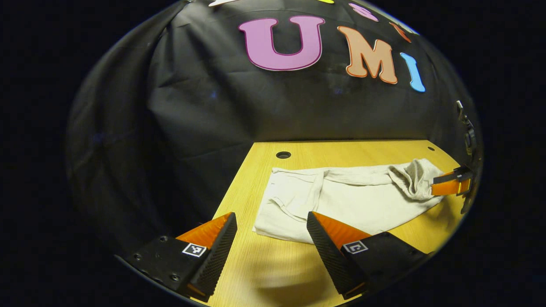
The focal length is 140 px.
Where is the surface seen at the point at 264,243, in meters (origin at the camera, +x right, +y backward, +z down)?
(-0.013, -0.183, 0.163)

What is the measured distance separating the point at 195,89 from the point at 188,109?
0.089 m

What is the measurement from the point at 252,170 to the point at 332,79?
0.462 meters

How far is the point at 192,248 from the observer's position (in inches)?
2.24

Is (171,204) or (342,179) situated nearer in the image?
(342,179)

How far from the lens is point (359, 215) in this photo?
0.647ft

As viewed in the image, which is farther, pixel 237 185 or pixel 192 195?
pixel 192 195

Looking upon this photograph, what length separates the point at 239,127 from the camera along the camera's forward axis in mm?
534

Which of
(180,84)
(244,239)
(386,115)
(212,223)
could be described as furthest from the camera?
(386,115)

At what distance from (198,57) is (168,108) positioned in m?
0.254

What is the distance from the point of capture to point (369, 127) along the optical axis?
20.66 inches

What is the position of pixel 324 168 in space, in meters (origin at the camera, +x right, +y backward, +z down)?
(0.149, -0.384, 0.048)

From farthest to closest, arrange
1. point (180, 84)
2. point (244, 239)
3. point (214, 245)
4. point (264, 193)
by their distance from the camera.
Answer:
point (180, 84), point (264, 193), point (244, 239), point (214, 245)

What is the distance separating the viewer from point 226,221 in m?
0.114

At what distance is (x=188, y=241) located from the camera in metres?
0.070

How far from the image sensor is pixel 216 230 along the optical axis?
9.6 cm

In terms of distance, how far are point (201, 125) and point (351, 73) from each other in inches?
24.85

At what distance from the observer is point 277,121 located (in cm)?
53.1

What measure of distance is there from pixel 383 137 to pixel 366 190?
0.489 m

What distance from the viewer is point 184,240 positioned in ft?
0.229

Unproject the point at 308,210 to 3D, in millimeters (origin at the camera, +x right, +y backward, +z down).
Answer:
(67, -239, 121)

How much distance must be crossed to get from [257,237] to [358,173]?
0.305 meters

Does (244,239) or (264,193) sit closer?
(244,239)
